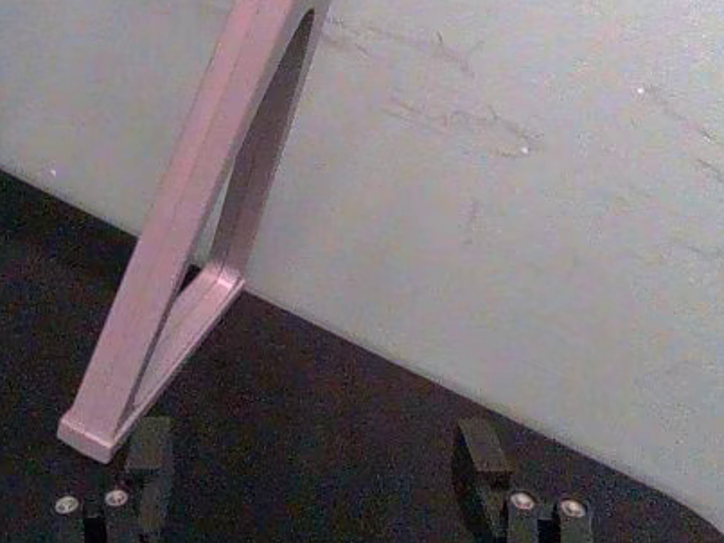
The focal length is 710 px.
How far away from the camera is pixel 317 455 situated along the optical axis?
35.4 centimetres

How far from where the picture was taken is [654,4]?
0.351 meters

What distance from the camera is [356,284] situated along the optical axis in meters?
0.439

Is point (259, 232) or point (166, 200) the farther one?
point (259, 232)

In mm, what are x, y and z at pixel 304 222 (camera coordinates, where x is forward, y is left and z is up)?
(428, 35, 30)

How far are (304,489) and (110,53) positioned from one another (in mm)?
276

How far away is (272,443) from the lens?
347 mm

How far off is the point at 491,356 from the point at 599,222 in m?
0.103

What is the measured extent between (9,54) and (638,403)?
44.1 cm

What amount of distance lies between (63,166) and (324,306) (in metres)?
0.195

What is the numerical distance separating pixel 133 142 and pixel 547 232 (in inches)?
10.01

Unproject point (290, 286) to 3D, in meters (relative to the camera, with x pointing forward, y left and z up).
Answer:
(0.447, 0.046, -0.009)

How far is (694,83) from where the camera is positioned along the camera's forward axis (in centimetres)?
36.3

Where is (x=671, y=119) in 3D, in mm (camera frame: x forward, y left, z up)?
(372, -156, 78)

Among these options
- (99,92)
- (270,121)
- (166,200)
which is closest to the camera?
(166,200)

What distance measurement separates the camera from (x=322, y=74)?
0.390 m

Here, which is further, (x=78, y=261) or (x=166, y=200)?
(x=78, y=261)

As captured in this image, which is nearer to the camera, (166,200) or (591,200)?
(166,200)

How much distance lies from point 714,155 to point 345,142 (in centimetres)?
19.0

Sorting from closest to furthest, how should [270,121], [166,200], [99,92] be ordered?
[166,200], [270,121], [99,92]

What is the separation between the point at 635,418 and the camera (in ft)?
1.457

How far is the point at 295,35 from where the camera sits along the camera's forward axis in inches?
11.53

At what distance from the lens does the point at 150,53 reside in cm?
40.5
